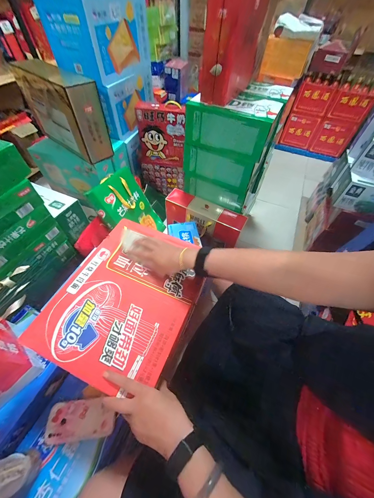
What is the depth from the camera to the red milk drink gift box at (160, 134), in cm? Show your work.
Edges: (168, 101), (167, 166)
Real span parallel to the image plane ≈ 37.0 cm
Apparent span = √((168 − 167)² + (166 − 101)²) = 65 px
Focal length ≈ 200 px
Distance from the camera = focal length × real span / apparent span = 200 × 37.0 / 65 = 113.8 cm
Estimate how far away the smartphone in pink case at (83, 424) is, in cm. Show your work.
Edges: (45, 426), (115, 416)
Real span parallel to the image plane ≈ 18.0 cm
Apparent span = √((115 − 45)² + (426 − 416)²) = 71 px
Distance from the camera = focal length × real span / apparent span = 200 × 18.0 / 71 = 50.7 cm
